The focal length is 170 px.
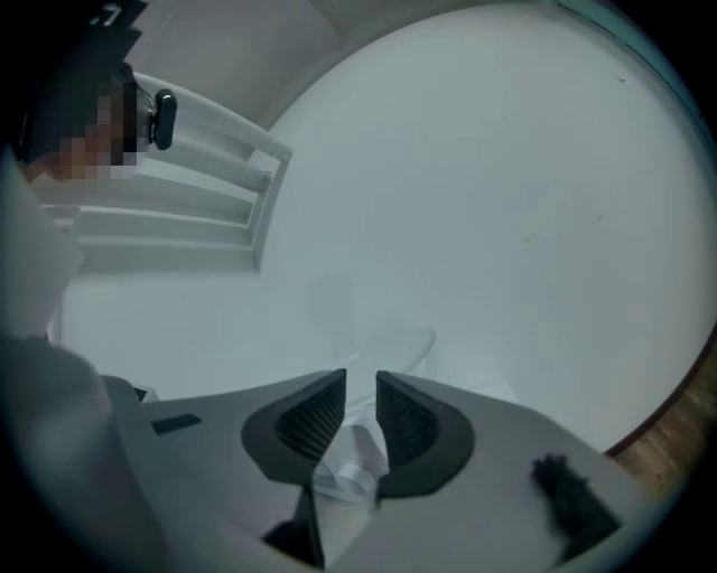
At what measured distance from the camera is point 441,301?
1.477 ft

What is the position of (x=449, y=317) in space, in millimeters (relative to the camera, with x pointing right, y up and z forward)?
(250, -85, 441)

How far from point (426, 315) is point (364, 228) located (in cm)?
34.1

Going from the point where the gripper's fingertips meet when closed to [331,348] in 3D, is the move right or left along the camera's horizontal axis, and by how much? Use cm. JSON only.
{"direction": "left", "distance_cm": 11.1}

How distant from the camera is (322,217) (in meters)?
0.64

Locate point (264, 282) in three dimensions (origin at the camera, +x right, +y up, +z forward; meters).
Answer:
(-0.512, 0.025, 0.831)

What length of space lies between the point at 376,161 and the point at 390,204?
18.5cm

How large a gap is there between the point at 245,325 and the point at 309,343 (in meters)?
0.31

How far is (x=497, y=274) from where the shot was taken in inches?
14.91

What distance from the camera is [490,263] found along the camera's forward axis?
388 mm

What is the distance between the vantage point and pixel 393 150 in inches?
19.33

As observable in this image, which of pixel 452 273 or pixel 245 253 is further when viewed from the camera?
pixel 245 253

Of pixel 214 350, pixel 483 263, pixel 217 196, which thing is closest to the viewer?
pixel 483 263

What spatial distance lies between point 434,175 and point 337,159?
401 mm

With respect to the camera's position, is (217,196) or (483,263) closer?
(483,263)

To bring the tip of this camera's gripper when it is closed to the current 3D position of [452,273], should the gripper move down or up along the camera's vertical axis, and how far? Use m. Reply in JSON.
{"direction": "up", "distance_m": 0.091}

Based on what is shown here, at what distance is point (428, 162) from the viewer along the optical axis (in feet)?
1.45

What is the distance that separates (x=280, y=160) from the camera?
72.5 cm

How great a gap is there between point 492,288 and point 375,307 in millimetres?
348

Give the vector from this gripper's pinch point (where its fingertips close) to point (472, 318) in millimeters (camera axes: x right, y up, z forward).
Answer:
(313, -33, 307)

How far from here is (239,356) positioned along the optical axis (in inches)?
22.85

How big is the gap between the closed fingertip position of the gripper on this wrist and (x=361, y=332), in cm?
47.9

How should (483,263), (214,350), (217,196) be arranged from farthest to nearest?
(217,196)
(214,350)
(483,263)

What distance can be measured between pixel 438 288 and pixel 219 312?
0.85 meters

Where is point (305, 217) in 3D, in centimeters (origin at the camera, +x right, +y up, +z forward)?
(-24.1, 30.1, 68.1)

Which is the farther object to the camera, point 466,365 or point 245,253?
point 245,253

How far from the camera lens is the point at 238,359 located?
0.57m
